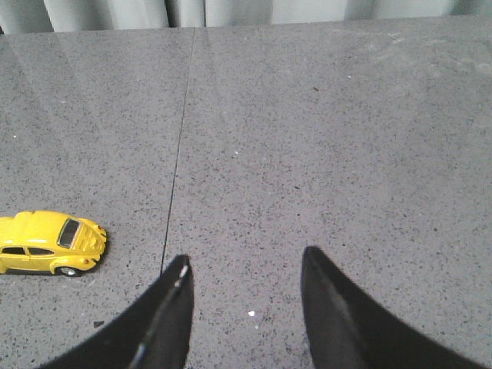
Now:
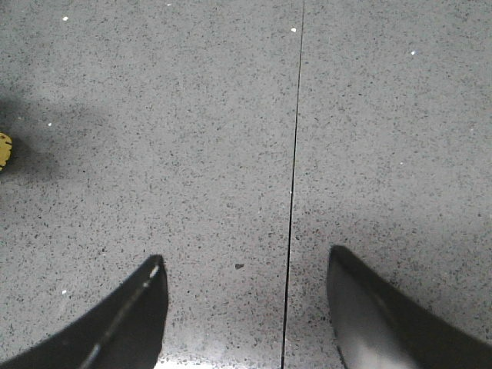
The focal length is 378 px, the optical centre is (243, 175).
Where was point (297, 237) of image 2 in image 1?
hidden
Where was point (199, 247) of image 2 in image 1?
[54, 309]
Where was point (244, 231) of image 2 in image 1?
[109, 286]
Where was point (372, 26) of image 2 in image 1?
[242, 110]
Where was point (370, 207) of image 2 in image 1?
[242, 249]
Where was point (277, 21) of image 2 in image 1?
[162, 107]
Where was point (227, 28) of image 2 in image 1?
[115, 116]
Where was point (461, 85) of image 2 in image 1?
[317, 146]
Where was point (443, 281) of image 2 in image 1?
hidden
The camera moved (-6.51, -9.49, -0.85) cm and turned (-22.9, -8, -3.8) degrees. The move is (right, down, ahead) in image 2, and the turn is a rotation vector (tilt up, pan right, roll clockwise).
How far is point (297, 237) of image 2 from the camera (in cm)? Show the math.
Same point in image 1: hidden, so can't triangulate
Depth ≈ 32.9 cm
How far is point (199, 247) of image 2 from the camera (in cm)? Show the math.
Same point in image 1: (54, 309)
Lens distortion: small
Without the rotation = (54, 309) rotated by (22.9, 8, 3.8) degrees = (121, 140)
Parallax in y = 140 - 247 = -107 px
Pixels from centre = 140 - 175 = -35 px
Depth = (focal length * move down - pixels from centre * move ahead) / parallax = (378 * (-9.49) - (-35) * (-0.85)) / (-107) = (-3587.22 - 29.75) / (-107) = -3616.97 / (-107) = 33.8 cm
